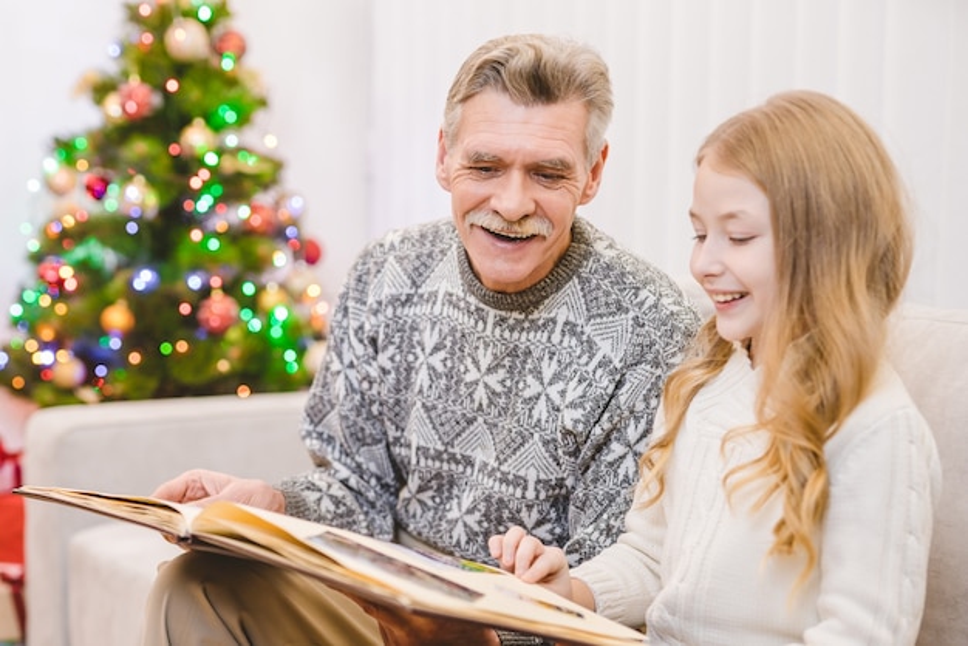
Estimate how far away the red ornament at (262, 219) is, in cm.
312.7
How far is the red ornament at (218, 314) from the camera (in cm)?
299.4
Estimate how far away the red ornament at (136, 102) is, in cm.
298.6
